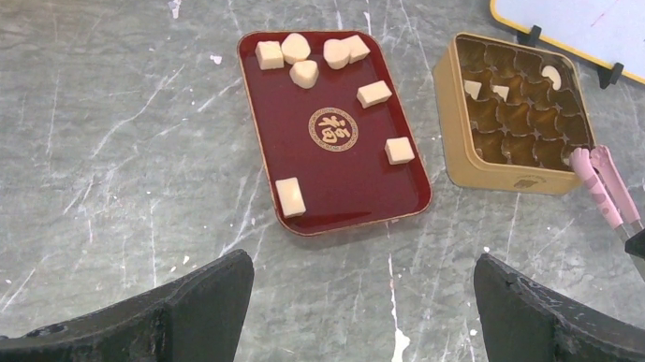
To drag the gold tin near 512,137 away from the centre of the photo, which way should it be pulled, right or left?
(A) right
(B) left
(A) right
If the photo were mistakenly rotated 180 degrees and then flipped left-to-right, which side of centre would the gold tin near 512,137 be on, right or left?
(A) right
(B) left
(A) right
